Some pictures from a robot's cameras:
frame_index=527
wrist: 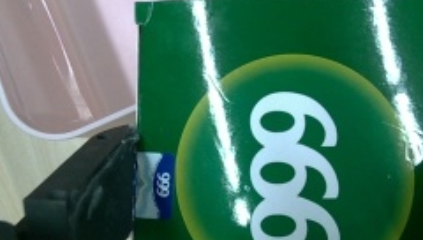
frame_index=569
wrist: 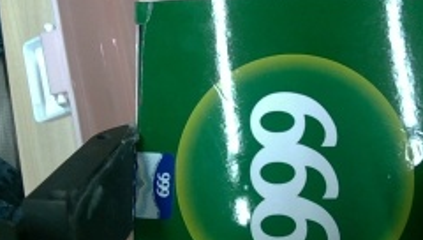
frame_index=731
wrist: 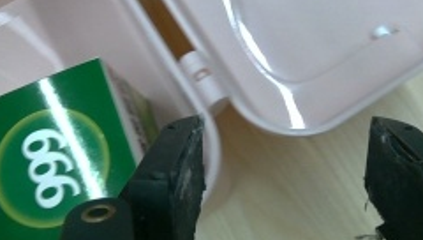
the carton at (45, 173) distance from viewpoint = 181 millimetres
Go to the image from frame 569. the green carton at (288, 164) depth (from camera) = 81 millimetres
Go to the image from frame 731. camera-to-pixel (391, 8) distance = 166 millimetres
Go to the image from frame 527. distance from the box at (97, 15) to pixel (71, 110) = 79 millimetres
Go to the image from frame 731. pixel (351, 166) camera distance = 240 millimetres
